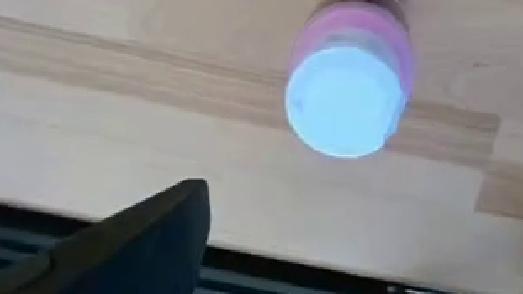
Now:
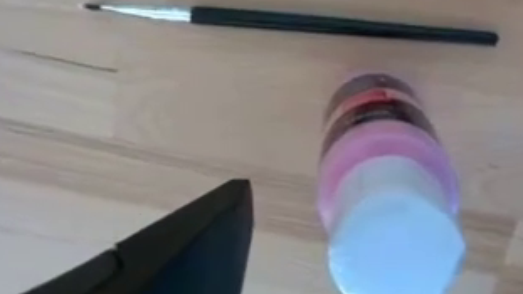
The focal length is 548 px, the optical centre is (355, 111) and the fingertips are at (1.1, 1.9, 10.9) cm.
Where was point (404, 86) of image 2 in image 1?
out of view
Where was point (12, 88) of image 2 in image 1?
out of view
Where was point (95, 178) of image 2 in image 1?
[117, 78]
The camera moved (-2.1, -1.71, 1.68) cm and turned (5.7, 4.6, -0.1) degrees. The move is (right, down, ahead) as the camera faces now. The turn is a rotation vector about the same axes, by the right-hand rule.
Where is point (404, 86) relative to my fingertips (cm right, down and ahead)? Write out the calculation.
Match in image 1: out of view, so can't triangulate
Depth by eye: about 18.2 cm
Right of the camera = (x - centre x) * depth / focal length = (404 - 355) * 18.2 / 548 = 1.6 cm
Down from the camera = (y - centre y) * depth / focal length = (86 - 111) * 18.2 / 548 = -0.8 cm
Offset = (right, down, depth) - fingertips = (1.6, -0.8, 18.2) - (1.1, 1.9, 10.9) = (0.5, -2.7, 7.3) cm
Would closing now pinch that exact spot? no
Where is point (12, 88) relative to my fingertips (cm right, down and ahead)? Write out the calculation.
Match in image 1: out of view, so can't triangulate
Depth by eye: about 19.7 cm
Right of the camera = (x - centre x) * depth / focal length = (12 - 355) * 19.7 / 548 = -12.3 cm
Down from the camera = (y - centre y) * depth / focal length = (88 - 111) * 19.7 / 548 = -0.8 cm
Offset = (right, down, depth) - fingertips = (-12.3, -0.8, 19.7) - (1.1, 1.9, 10.9) = (-13.4, -2.7, 8.8) cm
Would closing now pinch that exact spot? no
